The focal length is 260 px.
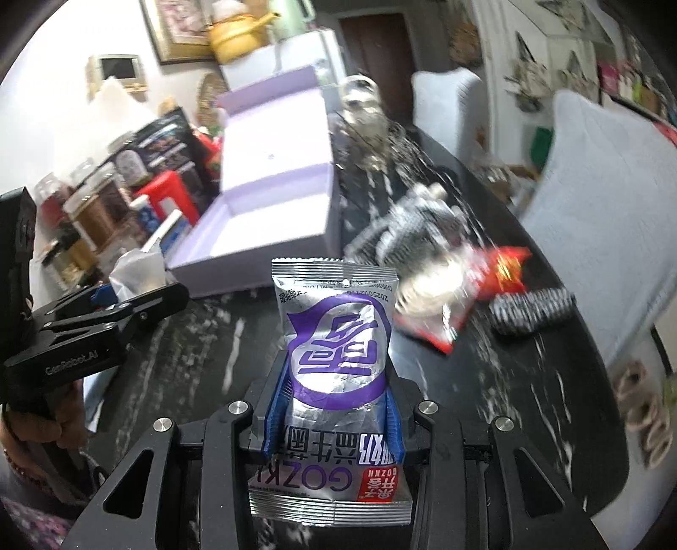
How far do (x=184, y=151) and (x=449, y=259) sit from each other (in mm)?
538

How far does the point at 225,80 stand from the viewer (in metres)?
0.82

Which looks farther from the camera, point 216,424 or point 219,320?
point 219,320

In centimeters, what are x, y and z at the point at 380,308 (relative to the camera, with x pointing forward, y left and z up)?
(11.3, -2.1, -0.9)

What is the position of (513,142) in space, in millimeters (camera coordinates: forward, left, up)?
(1451, -1422, 1155)

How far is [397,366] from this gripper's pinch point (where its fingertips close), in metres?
0.09

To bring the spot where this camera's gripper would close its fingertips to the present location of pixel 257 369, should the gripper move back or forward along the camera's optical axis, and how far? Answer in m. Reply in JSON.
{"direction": "forward", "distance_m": 0.103}

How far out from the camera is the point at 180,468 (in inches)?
2.22

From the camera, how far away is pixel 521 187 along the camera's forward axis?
4.297ft

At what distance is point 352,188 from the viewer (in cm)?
45.3

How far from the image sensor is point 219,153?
18.40 inches

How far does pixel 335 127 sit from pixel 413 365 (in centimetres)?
61.3

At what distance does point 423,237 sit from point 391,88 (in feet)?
13.02

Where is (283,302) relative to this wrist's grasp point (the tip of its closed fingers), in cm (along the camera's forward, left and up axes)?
(-0.6, 2.5, 3.0)

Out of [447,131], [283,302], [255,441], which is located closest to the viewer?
[255,441]

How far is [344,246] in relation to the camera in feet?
1.09

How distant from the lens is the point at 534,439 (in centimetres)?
12.5

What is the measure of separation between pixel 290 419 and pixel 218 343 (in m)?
0.21

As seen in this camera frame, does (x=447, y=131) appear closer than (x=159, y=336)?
No

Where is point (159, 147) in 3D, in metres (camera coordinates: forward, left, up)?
(0.395, 0.364, 0.294)

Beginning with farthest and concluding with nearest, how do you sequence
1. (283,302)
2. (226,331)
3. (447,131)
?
(447,131) → (226,331) → (283,302)

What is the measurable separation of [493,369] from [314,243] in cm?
21.0

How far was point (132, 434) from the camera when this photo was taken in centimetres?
19.5

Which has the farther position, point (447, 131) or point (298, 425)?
point (447, 131)

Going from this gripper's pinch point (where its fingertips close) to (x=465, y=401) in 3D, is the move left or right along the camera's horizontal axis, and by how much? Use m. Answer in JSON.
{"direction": "right", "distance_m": 0.099}

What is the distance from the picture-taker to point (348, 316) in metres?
0.11

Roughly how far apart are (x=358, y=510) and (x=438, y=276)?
7.78 inches
